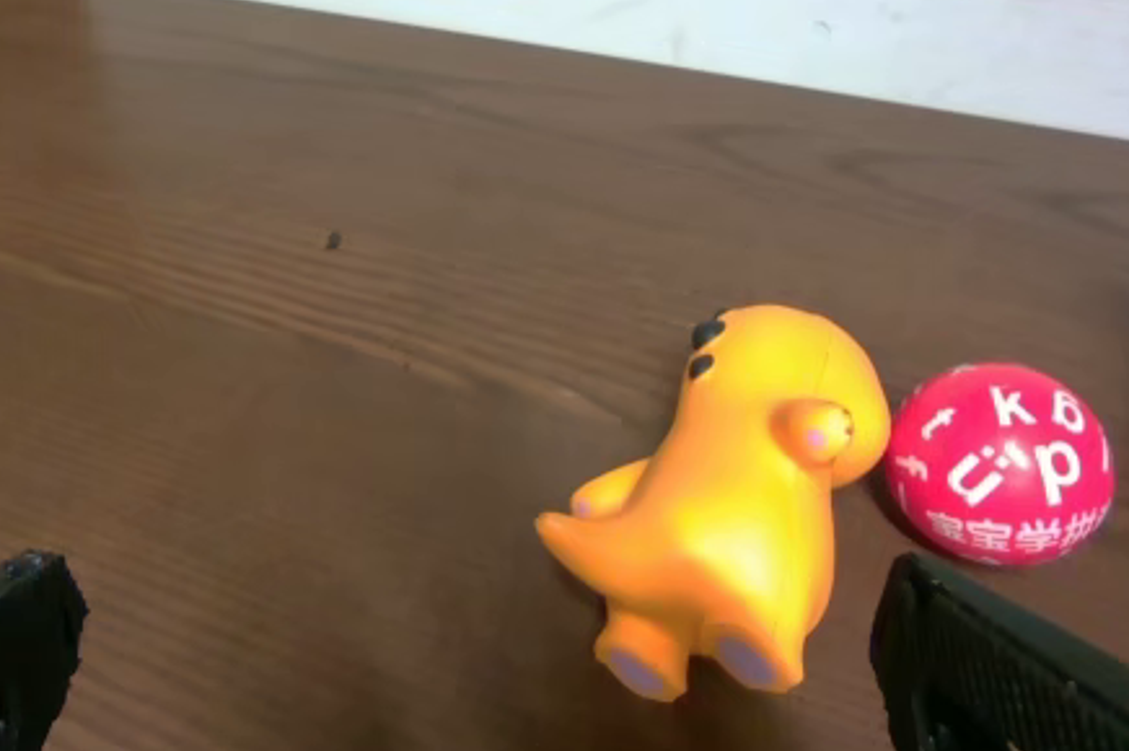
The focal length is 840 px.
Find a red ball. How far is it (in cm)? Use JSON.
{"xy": [1000, 454], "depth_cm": 24.5}
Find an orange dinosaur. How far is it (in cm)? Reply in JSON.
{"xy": [695, 537], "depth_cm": 21.0}
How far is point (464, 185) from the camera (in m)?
0.455
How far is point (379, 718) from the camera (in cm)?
23.2
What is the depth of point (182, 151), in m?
0.474
